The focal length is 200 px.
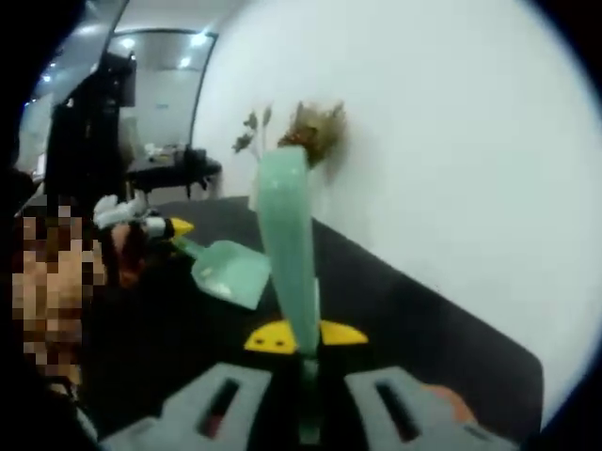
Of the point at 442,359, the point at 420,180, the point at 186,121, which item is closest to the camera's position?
the point at 442,359

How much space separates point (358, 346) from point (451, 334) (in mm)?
357

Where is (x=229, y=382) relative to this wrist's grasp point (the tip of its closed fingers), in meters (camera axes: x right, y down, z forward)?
(-0.039, 0.000, -0.078)

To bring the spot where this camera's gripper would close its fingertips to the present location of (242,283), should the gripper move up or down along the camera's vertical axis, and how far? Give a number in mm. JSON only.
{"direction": "down", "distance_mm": 42}

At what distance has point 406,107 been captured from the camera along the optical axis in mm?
379

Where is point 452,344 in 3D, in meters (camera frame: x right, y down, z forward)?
(0.272, 0.221, 0.248)

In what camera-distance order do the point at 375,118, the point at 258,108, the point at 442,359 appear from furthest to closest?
the point at 258,108 → the point at 375,118 → the point at 442,359

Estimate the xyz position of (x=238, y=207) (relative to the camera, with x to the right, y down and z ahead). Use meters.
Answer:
(-0.230, -0.066, 0.620)

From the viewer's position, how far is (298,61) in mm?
588

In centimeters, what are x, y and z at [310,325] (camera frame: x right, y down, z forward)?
(0.1, 3.7, 6.8)

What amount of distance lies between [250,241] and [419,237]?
40.6 centimetres

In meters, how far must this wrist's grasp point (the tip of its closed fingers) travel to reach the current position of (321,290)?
0.233

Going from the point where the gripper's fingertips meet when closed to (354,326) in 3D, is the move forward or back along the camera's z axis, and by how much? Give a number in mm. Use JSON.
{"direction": "forward", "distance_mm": 156}

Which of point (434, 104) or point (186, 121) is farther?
point (186, 121)

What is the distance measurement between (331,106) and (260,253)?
486 millimetres

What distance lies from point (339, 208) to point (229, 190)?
0.832 meters

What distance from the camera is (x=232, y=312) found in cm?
26.2

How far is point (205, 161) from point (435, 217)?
131.5 cm

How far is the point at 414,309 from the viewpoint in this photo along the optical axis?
1.102ft

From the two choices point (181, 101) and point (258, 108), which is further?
point (181, 101)

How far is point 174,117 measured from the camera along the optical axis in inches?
64.98

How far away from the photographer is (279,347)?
3.10 inches

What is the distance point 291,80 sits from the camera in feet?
2.088

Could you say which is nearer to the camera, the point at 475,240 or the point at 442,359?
the point at 442,359

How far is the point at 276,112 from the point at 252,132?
0.978ft

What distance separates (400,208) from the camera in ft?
1.484

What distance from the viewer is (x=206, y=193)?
1.516 meters
